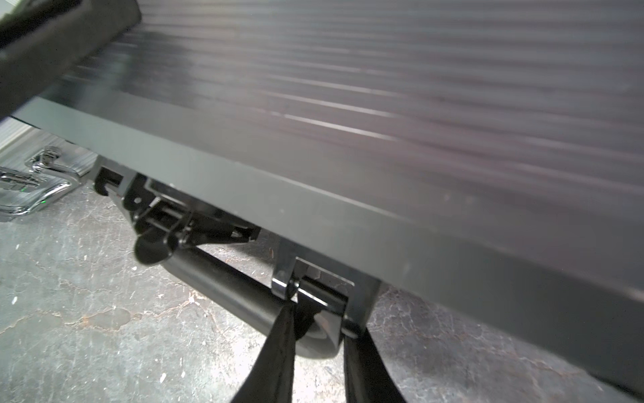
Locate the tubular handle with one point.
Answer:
(227, 289)

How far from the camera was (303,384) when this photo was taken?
0.463ft

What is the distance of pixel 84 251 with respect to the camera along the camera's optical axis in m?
0.231

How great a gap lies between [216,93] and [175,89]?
1.7 centimetres

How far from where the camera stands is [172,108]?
2.77 inches

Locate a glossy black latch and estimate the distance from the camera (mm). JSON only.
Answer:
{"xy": [322, 294], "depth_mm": 80}

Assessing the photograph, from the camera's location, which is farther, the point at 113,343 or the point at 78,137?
the point at 113,343

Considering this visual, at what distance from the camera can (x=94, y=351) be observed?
196 millimetres

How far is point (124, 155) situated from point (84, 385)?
240 mm

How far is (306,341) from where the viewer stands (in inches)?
3.22

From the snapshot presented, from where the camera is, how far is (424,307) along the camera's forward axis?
0.133m

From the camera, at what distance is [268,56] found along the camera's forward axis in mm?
72

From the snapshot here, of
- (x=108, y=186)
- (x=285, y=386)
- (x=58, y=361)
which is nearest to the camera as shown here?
(x=285, y=386)

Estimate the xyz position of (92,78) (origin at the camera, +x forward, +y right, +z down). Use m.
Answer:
(0.088, -0.088, -0.043)

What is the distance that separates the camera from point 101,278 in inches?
8.45

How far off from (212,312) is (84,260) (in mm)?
166

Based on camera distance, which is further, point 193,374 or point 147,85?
point 193,374

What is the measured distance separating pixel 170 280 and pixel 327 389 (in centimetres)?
14.7

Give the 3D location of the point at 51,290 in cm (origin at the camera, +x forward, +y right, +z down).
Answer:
(23.1, -27.3, 9.2)
